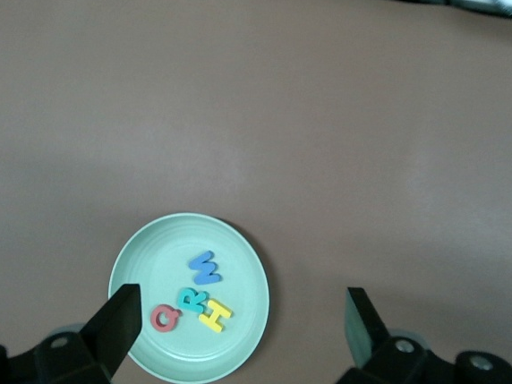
Input: Determine whether the blue letter at (x=205, y=268) is within 60 centimetres of the end-effector fingertips.
Output: Yes.
